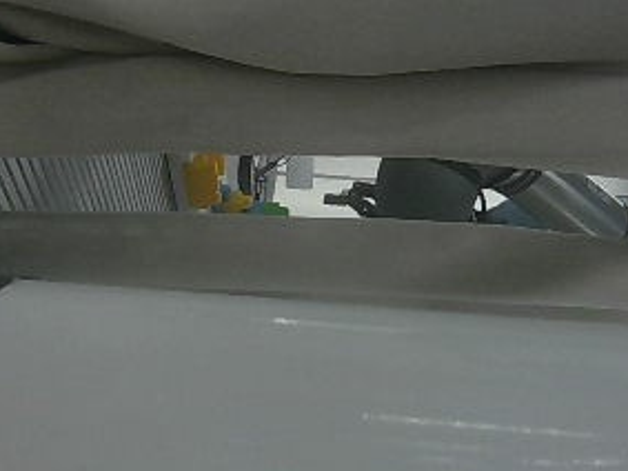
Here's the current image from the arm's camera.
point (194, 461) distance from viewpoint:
28.2 centimeters
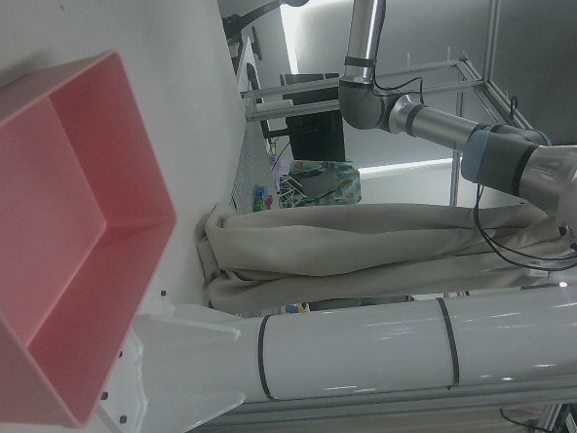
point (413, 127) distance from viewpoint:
122.2 centimeters
